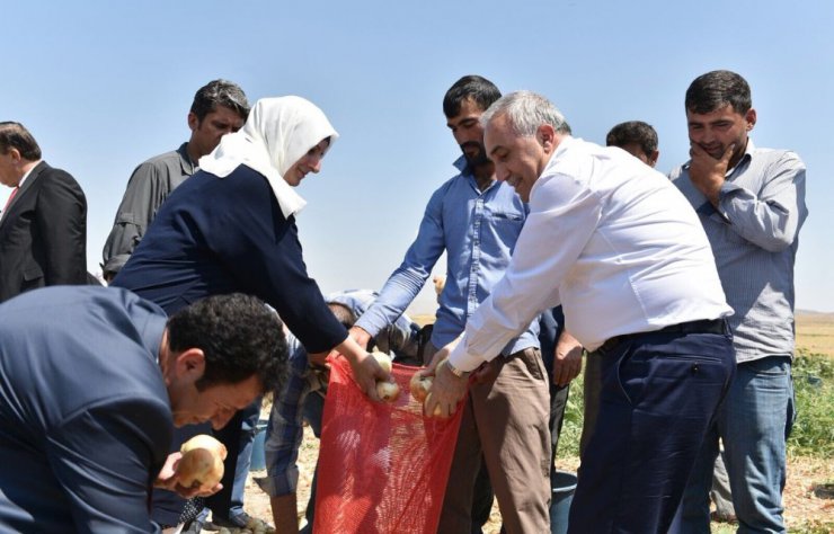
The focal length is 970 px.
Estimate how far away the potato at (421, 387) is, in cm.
358.6
